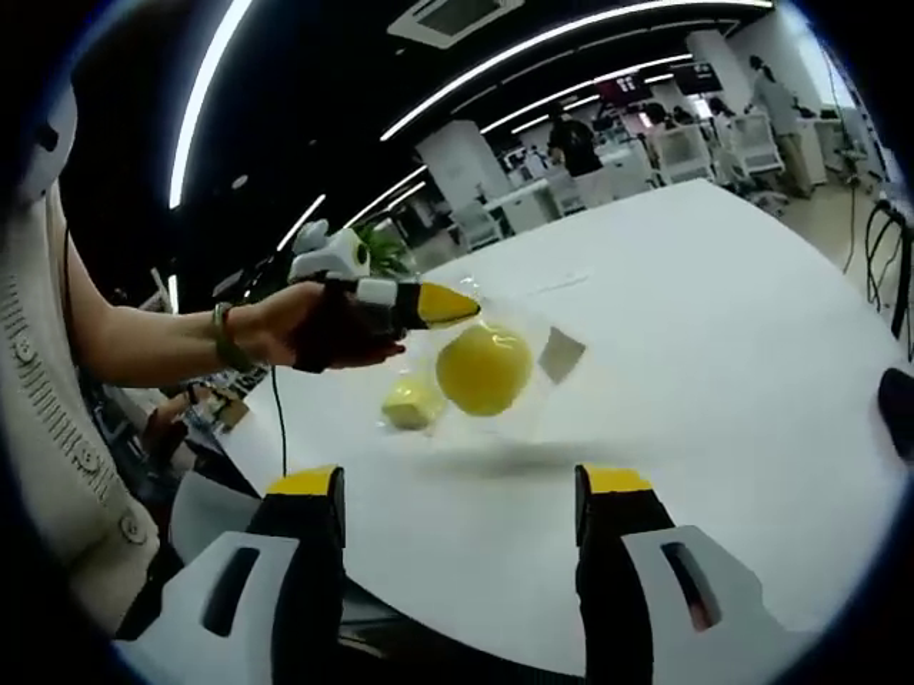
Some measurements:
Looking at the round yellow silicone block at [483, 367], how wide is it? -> 72 mm
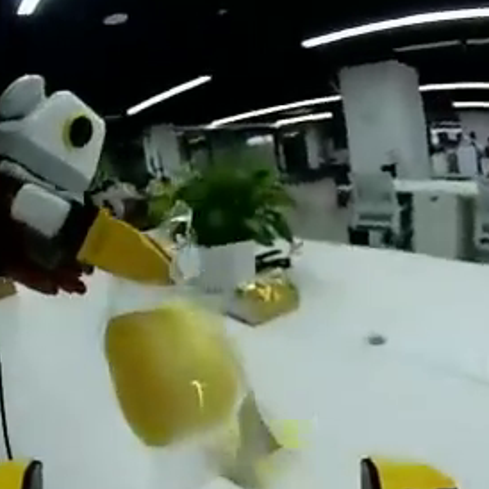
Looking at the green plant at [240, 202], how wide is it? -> 186 mm
